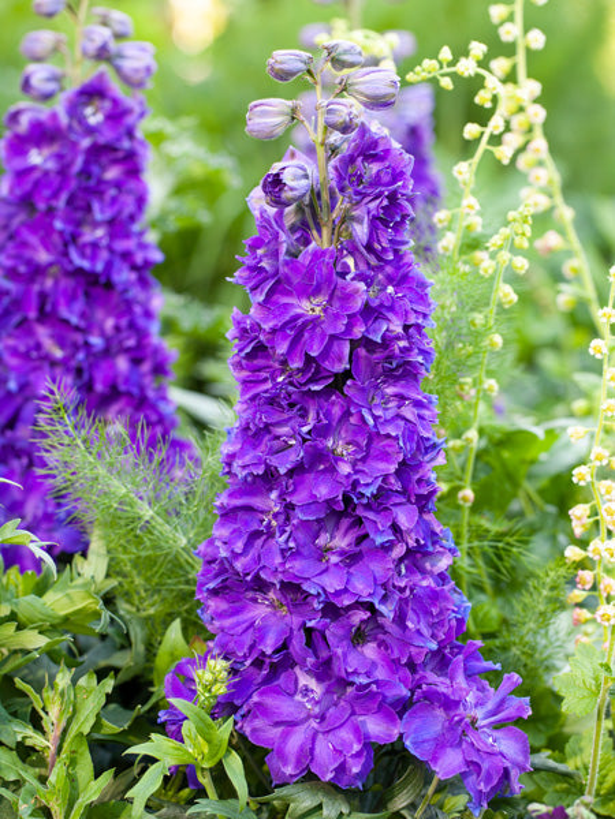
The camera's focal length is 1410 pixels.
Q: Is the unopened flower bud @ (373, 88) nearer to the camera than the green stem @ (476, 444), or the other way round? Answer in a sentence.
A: The closer one is the unopened flower bud.
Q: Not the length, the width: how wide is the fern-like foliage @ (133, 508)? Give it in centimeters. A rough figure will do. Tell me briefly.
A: About 8 cm across.
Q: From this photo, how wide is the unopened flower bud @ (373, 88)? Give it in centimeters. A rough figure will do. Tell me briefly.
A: Around 2 cm across.
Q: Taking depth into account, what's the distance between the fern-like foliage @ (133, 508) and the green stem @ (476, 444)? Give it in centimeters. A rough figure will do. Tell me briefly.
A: 18 cm
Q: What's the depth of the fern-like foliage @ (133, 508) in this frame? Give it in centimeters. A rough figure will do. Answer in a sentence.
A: I'd say 70 cm.
